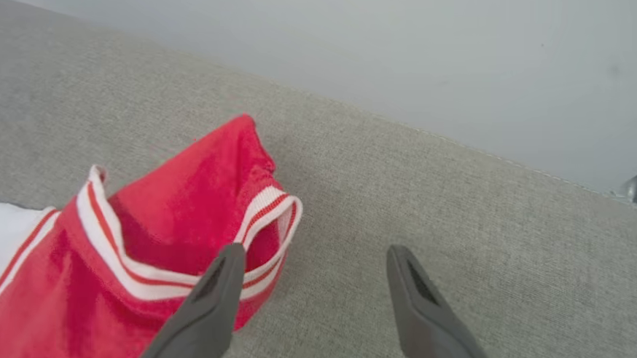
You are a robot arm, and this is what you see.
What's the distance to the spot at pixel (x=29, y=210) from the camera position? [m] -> Close to 0.221 meters.
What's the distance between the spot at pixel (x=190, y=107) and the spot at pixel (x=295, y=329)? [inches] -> They're about 6.9 inches apart.
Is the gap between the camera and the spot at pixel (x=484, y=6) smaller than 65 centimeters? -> Yes.
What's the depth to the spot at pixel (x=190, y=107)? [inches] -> It's about 10.6 inches away.
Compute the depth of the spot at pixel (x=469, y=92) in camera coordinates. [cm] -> Roughly 37.6 centimeters.
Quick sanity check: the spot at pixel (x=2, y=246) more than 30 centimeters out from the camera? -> No.
